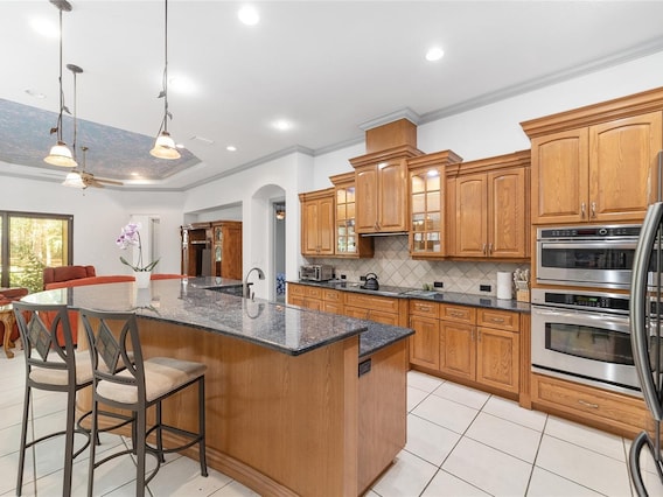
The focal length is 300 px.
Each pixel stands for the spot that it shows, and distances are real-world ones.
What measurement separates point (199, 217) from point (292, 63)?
270 inches

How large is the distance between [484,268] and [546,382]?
1.25 metres

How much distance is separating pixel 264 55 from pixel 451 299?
2.96 metres

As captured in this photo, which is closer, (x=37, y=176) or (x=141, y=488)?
(x=141, y=488)

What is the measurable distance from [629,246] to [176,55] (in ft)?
12.9

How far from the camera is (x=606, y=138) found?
223cm

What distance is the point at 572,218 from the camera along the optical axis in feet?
7.69

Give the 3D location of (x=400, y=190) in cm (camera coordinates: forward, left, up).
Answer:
(363, -86, 71)

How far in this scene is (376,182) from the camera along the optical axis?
3872mm

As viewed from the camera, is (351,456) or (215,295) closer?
(351,456)

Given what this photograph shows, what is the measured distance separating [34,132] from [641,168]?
24.5 feet

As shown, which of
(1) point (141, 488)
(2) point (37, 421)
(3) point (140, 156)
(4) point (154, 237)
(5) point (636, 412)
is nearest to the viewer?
(1) point (141, 488)

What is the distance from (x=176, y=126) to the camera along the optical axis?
4239mm

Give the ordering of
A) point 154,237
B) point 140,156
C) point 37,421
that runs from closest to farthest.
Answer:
point 37,421
point 140,156
point 154,237

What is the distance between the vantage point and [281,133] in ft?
14.4

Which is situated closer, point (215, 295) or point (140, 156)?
point (215, 295)

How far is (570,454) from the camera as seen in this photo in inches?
78.9

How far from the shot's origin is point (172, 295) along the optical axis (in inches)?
95.4

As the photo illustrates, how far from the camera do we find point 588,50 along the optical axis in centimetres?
253

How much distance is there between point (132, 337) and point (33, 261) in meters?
7.96

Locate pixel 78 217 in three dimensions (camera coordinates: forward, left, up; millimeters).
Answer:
(7425, 6261, 766)

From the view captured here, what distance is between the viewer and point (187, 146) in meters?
5.08

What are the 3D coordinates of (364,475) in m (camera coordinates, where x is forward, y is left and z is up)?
(1.61, -0.18, -1.24)
